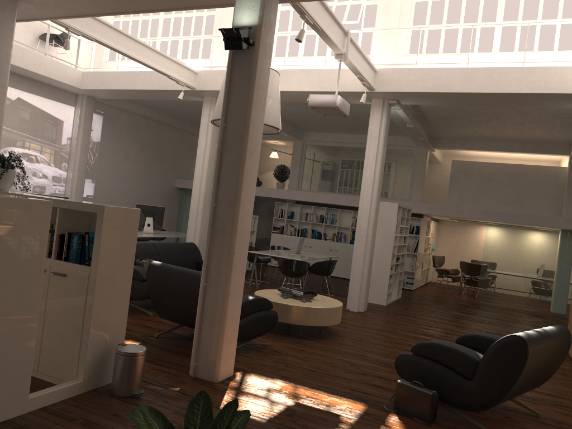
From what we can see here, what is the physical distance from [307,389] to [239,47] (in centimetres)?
407

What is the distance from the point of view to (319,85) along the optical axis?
11474mm

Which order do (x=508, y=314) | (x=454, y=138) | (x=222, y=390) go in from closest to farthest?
1. (x=222, y=390)
2. (x=508, y=314)
3. (x=454, y=138)

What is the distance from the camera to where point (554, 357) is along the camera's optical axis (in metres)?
5.55

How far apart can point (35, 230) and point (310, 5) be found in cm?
517

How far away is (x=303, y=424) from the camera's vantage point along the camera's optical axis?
491 cm

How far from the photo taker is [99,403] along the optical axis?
482cm

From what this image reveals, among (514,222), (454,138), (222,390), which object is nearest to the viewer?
(222,390)

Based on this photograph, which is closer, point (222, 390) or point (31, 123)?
point (222, 390)

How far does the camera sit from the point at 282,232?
62.3 ft

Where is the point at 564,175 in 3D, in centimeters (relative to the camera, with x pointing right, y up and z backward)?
(904, 128, -1609)

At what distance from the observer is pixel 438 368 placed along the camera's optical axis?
5.52 metres

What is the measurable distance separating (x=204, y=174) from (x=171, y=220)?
25.1 ft

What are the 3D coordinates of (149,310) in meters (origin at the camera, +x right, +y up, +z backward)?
(-2.50, -1.76, -9.10)

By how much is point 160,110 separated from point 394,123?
856 cm

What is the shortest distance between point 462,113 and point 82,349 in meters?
11.5

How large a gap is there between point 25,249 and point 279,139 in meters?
16.0

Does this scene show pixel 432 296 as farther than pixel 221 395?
Yes

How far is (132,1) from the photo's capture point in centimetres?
759

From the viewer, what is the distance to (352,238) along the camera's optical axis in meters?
17.8

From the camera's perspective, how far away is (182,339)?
7.41 metres

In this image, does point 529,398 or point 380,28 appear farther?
point 380,28

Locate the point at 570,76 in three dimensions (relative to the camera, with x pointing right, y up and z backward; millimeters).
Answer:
(5384, 2610, -9389)
